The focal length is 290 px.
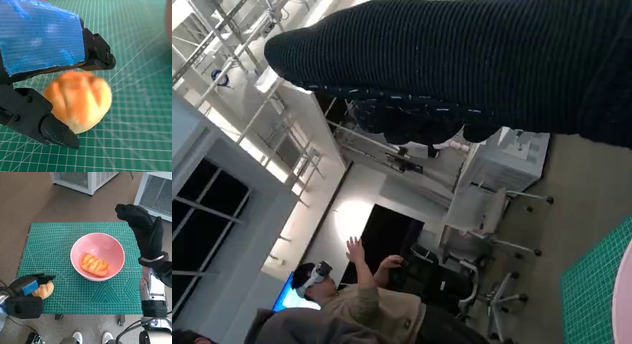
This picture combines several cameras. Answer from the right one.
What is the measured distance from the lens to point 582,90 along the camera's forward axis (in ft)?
0.209

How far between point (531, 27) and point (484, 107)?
2.0cm

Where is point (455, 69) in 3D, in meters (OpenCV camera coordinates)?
(0.014, -0.026, 0.073)

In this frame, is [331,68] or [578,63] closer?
[578,63]

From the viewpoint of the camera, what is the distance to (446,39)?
73 mm

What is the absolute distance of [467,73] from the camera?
72mm

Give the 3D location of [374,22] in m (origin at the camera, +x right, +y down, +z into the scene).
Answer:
(-0.007, -0.041, 0.079)

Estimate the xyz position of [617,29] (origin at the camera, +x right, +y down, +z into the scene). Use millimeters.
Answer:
(43, -28, 57)

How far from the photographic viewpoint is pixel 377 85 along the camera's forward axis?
83 mm

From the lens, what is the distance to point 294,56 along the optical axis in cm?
8.8

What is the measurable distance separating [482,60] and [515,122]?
18 millimetres

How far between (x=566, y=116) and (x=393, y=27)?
0.049 m

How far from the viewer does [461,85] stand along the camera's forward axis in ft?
0.243

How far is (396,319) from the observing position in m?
1.241

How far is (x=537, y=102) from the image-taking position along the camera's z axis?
2.71 inches

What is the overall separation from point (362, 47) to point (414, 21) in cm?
1.6

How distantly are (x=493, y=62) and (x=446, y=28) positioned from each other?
0.015 meters

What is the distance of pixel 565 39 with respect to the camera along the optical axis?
0.062 m

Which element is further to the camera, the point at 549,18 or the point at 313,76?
the point at 313,76

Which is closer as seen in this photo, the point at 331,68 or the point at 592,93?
the point at 592,93
